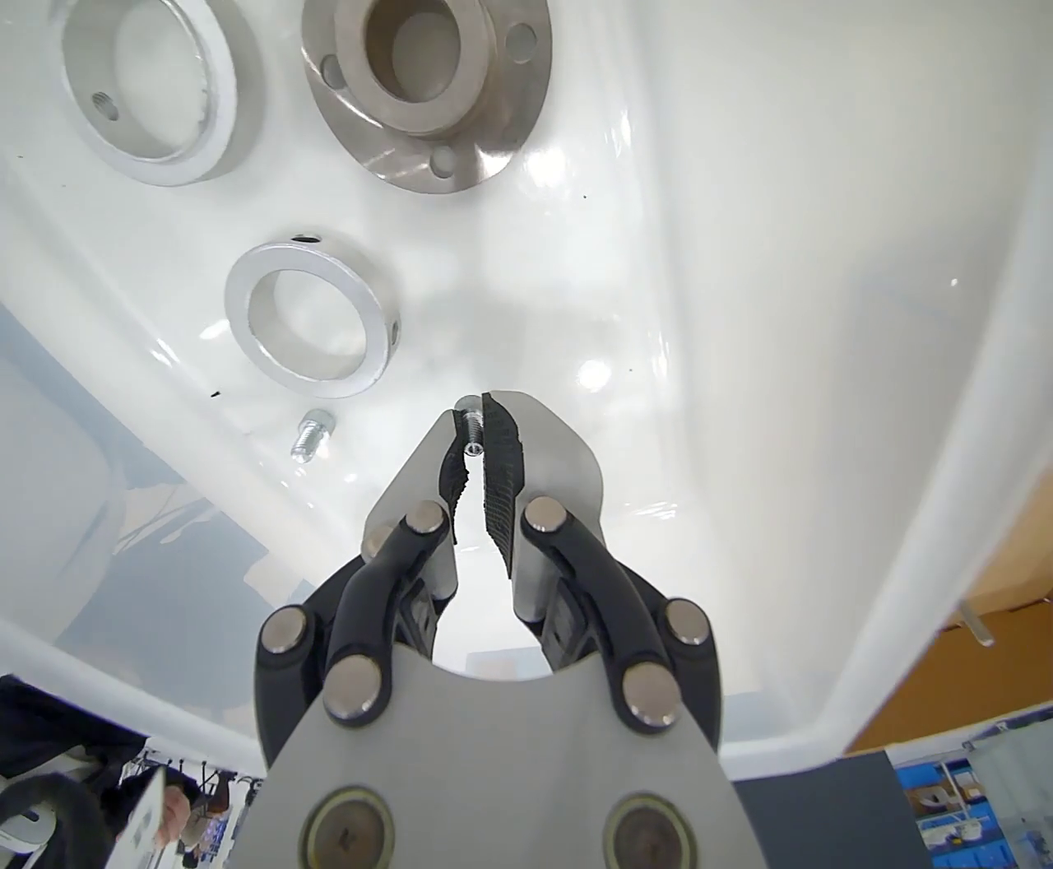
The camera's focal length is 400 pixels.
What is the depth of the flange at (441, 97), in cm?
9.3
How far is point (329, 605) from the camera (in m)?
0.076
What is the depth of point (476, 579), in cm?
23.1
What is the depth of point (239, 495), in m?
0.193
